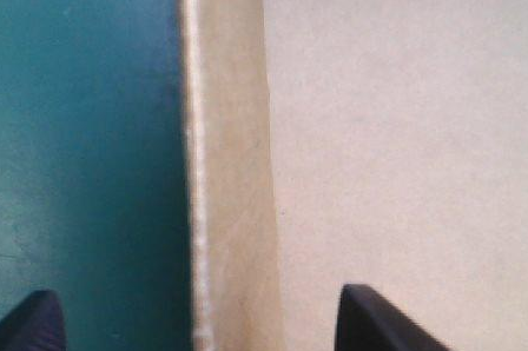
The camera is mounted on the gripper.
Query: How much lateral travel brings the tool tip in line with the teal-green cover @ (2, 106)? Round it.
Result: Left by 7 cm
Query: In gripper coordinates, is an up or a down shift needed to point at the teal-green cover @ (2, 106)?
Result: Up
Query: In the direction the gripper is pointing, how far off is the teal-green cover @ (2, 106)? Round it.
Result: 10 cm
